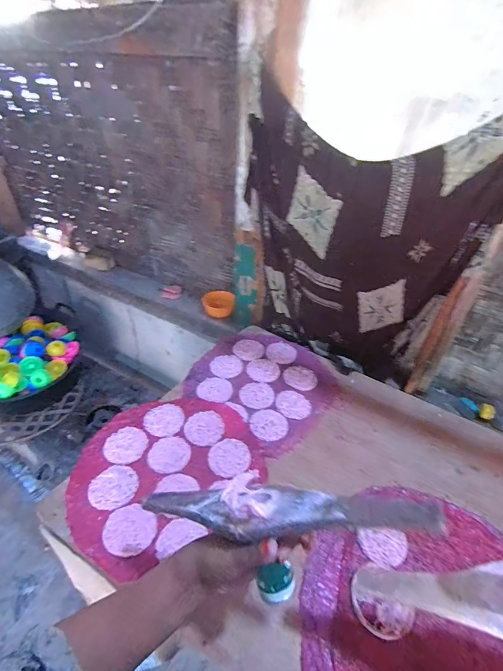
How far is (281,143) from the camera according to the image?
2.395 feet

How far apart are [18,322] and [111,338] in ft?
1.082

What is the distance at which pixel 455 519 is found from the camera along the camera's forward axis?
61.4cm

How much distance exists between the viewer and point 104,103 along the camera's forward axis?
1.122m

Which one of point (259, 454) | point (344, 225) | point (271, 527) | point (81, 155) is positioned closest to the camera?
point (271, 527)

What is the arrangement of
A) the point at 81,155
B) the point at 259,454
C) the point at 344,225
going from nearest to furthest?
1. the point at 259,454
2. the point at 344,225
3. the point at 81,155

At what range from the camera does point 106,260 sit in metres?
1.497

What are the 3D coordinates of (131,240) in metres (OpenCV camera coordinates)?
(-0.486, -0.384, 1.415)

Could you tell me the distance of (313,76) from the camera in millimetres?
717

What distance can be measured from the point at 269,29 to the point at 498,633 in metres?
0.947

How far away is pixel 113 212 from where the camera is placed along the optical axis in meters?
1.407

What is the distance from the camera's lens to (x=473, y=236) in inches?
25.28

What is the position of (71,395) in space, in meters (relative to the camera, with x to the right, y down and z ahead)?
(-0.654, 0.219, 1.271)

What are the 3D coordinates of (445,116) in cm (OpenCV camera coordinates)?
(35.8, -40.4, 64.7)

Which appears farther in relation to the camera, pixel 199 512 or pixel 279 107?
pixel 279 107

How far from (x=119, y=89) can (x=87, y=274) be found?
0.706 metres

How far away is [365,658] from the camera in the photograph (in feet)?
1.507

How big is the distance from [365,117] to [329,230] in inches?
9.01

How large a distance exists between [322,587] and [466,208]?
0.668m

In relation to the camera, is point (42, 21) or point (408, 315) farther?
point (42, 21)

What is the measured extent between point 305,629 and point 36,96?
1809 millimetres

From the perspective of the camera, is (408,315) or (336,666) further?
(408,315)

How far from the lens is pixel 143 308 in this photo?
140.2cm
